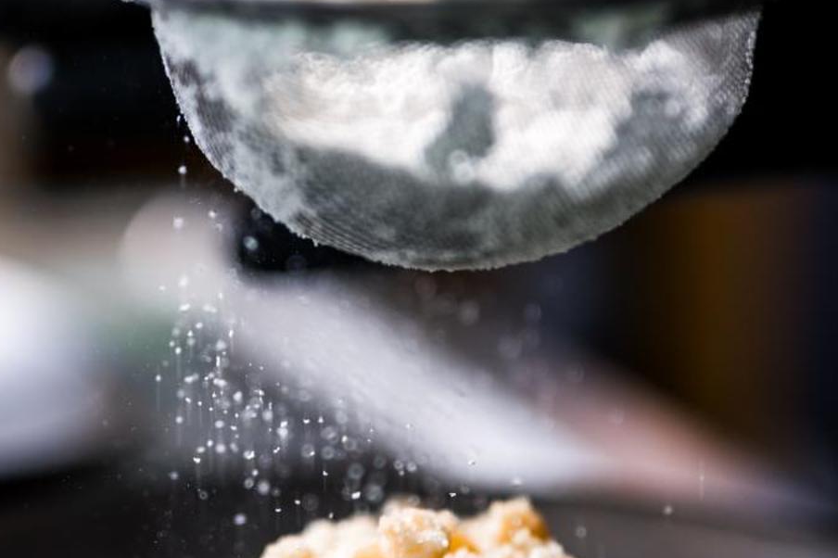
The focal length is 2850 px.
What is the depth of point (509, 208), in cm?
33.8
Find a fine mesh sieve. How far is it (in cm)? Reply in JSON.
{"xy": [457, 61], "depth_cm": 32.4}
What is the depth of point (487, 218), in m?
0.339
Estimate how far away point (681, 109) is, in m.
0.337
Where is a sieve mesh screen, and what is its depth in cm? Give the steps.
Pixel: (450, 128)
Edges: (188, 122), (728, 128)
Apparent size = √((728 - 188)² + (128 - 122)²) = 540 px
Physical size ≈ 6.3 cm
Distance = focal length × physical size / apparent size = 2850 × 6.3 / 540 = 33.2 cm
